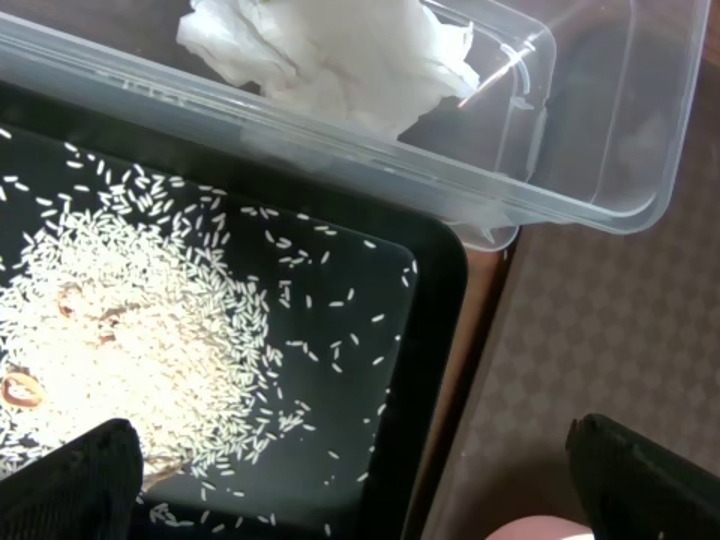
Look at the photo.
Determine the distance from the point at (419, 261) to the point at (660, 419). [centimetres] 18.8 centimeters
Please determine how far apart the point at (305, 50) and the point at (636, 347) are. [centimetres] 26.0 centimeters
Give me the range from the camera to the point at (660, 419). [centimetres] 30.6 centimeters
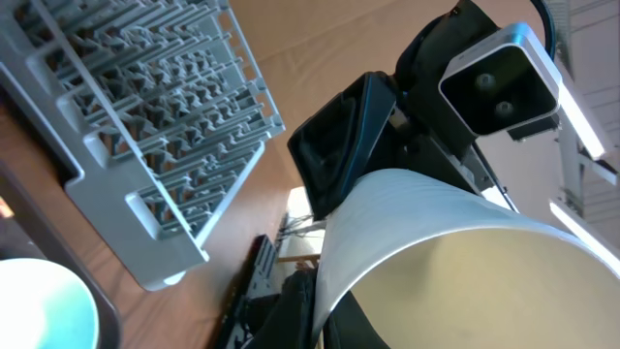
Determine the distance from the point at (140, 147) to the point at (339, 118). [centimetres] 36.1 centimeters
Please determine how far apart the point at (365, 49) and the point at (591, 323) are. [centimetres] 82.0 centimeters
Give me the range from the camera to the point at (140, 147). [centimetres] 42.3 centimeters
